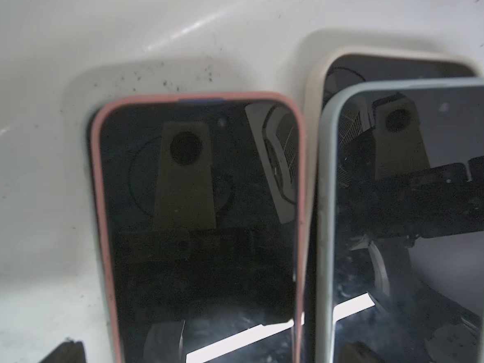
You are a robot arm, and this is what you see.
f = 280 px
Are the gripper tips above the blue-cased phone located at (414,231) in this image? No.
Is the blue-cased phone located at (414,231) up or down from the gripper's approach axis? Up.
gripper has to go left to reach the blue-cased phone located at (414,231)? No.
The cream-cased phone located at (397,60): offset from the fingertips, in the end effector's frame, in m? Right by 0.077 metres, up by 0.082 metres, forward by 0.055 metres.
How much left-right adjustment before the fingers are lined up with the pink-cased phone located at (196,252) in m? Left by 0.002 metres.
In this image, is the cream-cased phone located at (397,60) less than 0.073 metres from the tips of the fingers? No.
